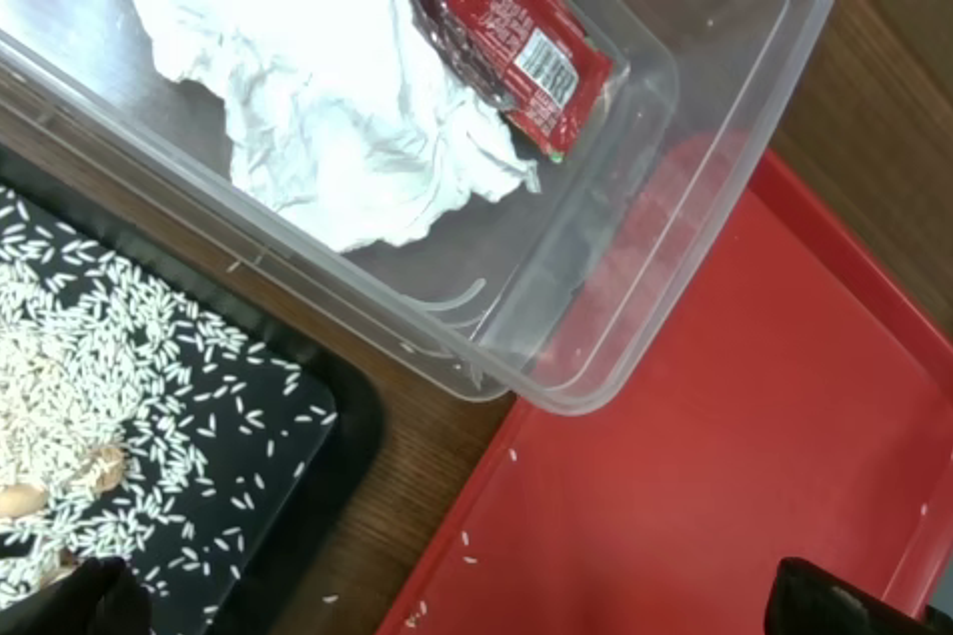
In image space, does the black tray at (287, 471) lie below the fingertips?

No.

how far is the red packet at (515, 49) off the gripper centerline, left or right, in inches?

About 0.9 inches right, I think.

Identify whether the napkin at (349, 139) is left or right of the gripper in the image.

Left for the napkin at (349, 139).

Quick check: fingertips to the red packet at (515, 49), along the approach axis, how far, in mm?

That'd be 221 millimeters.

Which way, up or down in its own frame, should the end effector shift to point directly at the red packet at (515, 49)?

In the gripper's frame, the vertical direction toward the red packet at (515, 49) is up.

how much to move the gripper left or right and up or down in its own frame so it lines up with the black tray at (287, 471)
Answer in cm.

The alignment correction needed for the black tray at (287, 471) in the gripper frame is 6.8 centimeters left and 8.2 centimeters down.

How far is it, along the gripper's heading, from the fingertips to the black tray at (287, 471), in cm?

14.4 centimeters more.

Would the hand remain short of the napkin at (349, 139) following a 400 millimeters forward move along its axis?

No.

